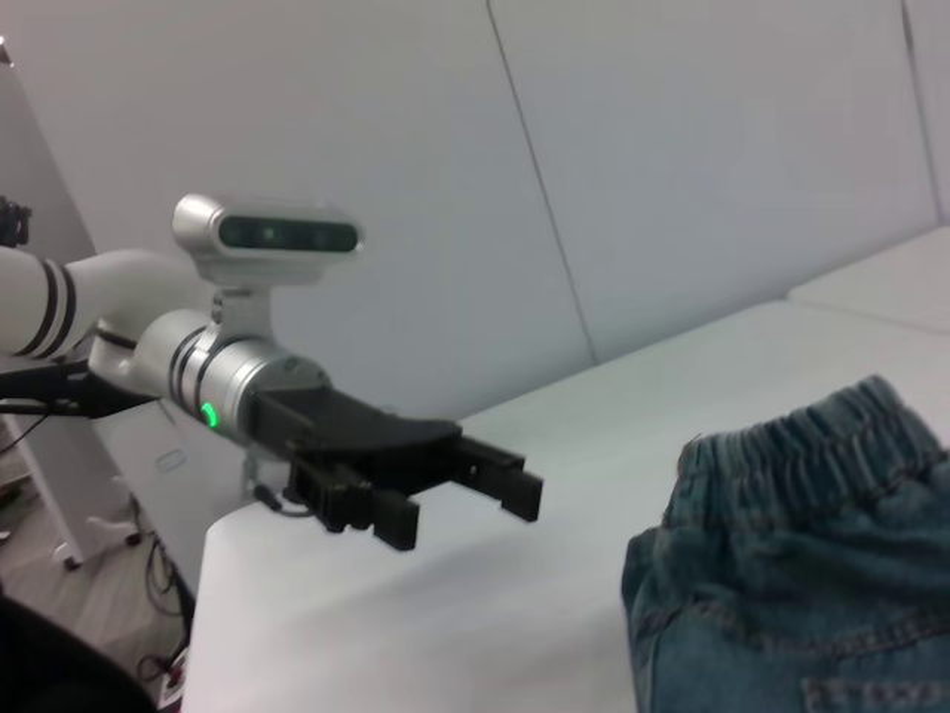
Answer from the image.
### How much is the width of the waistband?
41 mm.

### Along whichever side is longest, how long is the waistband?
116 mm.

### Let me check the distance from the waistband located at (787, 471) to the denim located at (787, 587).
50 mm.

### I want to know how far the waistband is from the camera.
359 mm.

